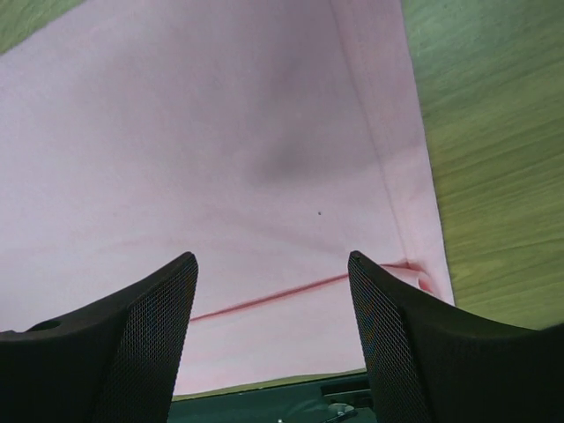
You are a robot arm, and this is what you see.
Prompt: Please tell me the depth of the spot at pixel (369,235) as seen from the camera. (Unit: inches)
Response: Roughly 8.2 inches.

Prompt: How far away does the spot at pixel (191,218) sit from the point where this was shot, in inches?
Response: I'd say 8.2 inches.

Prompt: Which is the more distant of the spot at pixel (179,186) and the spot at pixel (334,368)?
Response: Farther: the spot at pixel (334,368)

